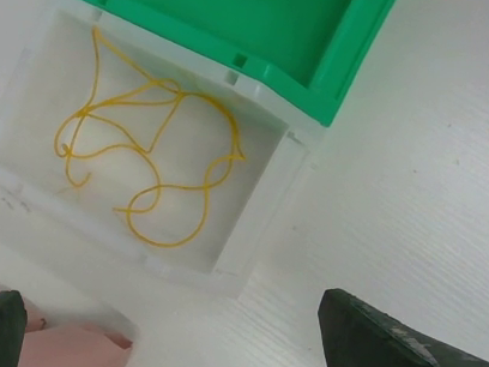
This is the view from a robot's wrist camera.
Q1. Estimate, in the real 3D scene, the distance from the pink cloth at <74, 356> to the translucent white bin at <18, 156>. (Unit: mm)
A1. 140

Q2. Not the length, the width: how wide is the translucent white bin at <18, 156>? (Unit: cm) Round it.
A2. 12

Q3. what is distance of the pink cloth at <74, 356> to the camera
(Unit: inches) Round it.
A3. 14

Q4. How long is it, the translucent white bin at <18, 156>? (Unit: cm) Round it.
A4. 18

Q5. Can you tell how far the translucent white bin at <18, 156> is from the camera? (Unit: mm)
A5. 346

